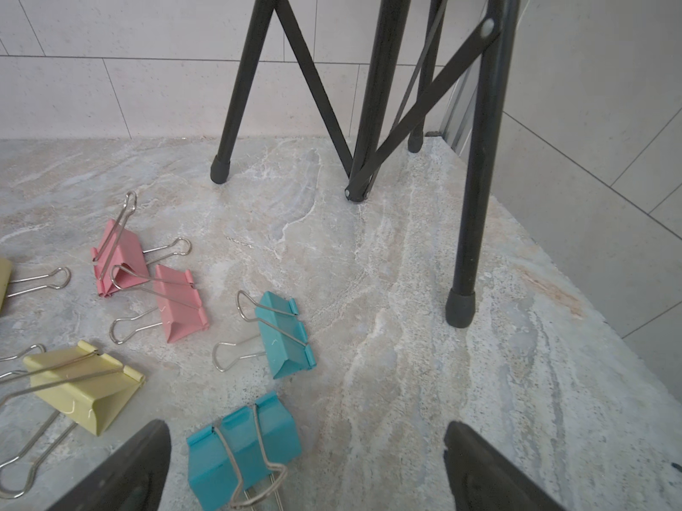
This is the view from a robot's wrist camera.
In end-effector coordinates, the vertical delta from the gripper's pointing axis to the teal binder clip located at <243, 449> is 4 cm down.
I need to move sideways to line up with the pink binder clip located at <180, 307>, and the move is 8 cm left.
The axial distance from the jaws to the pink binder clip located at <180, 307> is 10 cm.
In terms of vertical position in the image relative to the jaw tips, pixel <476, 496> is further down.
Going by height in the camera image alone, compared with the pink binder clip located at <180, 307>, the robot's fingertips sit lower.
